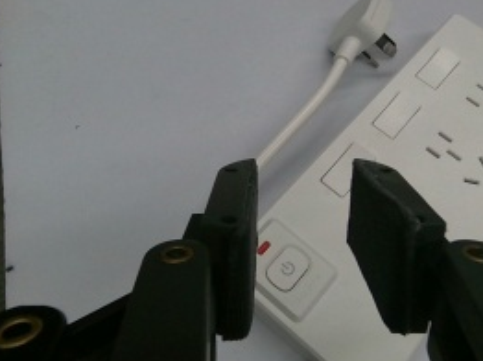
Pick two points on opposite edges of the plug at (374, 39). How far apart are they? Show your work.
Physical span ≈ 3.8 cm
Edge pixels: (347, 12), (391, 56)
Span in pixels = √((391 - 347)² + (56 - 12)²) = 62 px
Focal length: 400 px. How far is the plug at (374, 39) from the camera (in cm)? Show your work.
Distance = focal length × physical span / span in pixels = 400 × 3.8 / 62 = 24.5 cm
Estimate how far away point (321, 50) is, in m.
0.26
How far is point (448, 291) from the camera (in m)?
0.07
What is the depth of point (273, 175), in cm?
21.9
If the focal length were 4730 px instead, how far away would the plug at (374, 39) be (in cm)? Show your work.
Distance = focal length × physical span / span in pixels = 4730 × 3.8 / 62 = 289.9 cm
